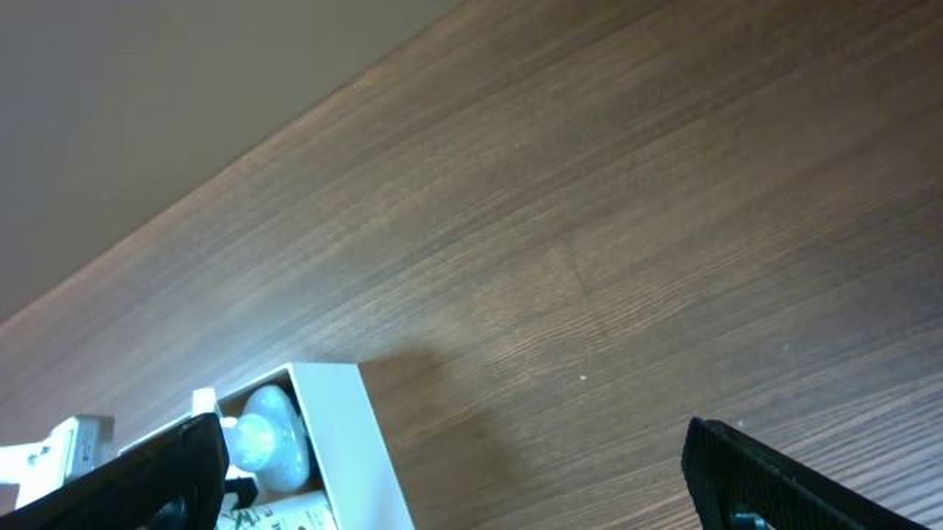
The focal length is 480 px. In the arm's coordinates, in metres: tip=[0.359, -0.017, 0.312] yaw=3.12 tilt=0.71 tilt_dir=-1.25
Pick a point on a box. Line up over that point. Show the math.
Box: at (326, 389)
Spot straight below the gripper: (576, 392)
Error right in the image ≈ -0.195 m
Error up in the image ≈ 0.001 m
Image right, in the arm's axes = (cos(yaw), sin(yaw)) = (cos(3.12), sin(3.12)) = (-1.000, 0.022)
Image up, in the arm's axes = (-sin(yaw), cos(yaw)) = (-0.022, -1.000)
Move = error right × image right + error up × image up = -0.195 × (-1.000, 0.022) + 0.001 × (-0.022, -1.000) = (0.195, -0.005) m
Goal = tip + move = (0.359, -0.017) + (0.195, -0.005) = (0.554, -0.022) m
Distance to move = √(0.195² + (-0.005)²) = 0.195 m
Already lined up (within 0.02 m)? 0.195 ≥ 0.02, so no
